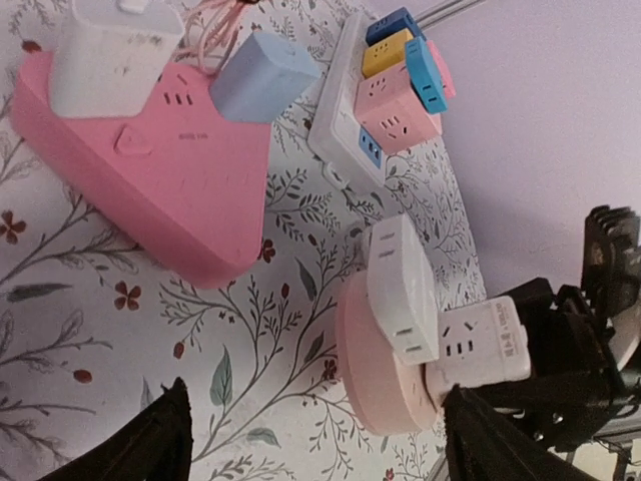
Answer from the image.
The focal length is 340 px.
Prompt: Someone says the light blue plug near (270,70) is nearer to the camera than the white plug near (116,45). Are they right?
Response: no

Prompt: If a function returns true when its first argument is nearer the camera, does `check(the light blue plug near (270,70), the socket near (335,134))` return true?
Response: yes

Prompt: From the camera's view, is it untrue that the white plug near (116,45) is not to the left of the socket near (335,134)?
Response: yes

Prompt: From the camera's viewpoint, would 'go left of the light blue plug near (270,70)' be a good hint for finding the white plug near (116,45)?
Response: yes

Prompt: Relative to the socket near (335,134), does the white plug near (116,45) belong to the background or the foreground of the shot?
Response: the foreground

